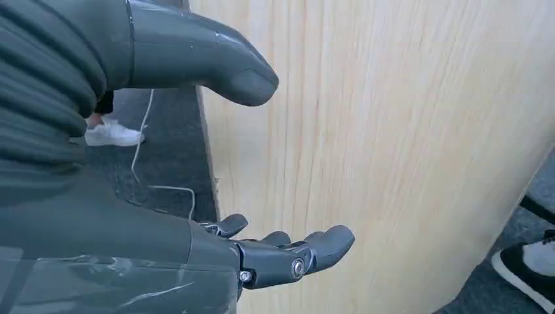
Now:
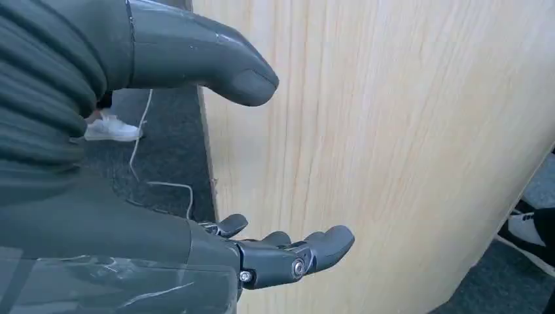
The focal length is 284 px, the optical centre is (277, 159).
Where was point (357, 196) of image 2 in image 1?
[358, 195]
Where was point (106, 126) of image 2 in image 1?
[107, 131]
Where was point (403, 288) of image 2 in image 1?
[407, 288]
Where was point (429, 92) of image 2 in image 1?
[429, 89]
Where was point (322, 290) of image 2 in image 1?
[325, 291]
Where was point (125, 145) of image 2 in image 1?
[127, 150]
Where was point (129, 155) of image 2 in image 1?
[130, 159]
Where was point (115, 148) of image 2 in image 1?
[117, 153]
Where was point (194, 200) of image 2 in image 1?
[196, 203]
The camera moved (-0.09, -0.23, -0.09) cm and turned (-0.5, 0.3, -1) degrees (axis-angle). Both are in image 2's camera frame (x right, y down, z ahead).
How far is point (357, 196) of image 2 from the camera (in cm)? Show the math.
Same point in image 1: (358, 195)
Lens distortion: small
Corrected for the turn = (358, 195) rotated by (0.5, -0.3, 1) degrees = (356, 194)
Disparity in y = 194 - 196 = -2 px, too small to triangulate
Depth ≈ 30.1 cm
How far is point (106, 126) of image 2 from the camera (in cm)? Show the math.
Same point in image 1: (107, 131)
Lens distortion: small
Corrected for the turn = (107, 131) rotated by (0.5, -0.3, 1) degrees = (105, 125)
Disparity in x = 105 - 106 = -1 px, too small to triangulate
Depth ≈ 103.9 cm
